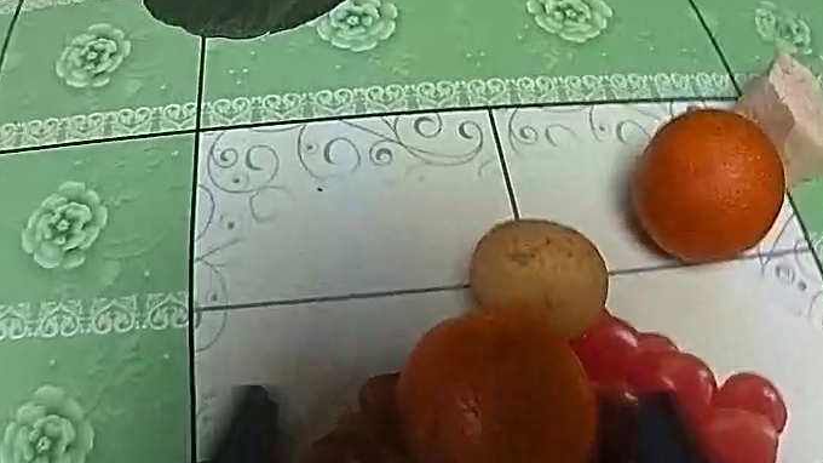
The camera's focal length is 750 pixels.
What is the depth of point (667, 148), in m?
0.14
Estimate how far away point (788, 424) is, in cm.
13.6
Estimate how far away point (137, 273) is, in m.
0.14
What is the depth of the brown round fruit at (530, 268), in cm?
12.9
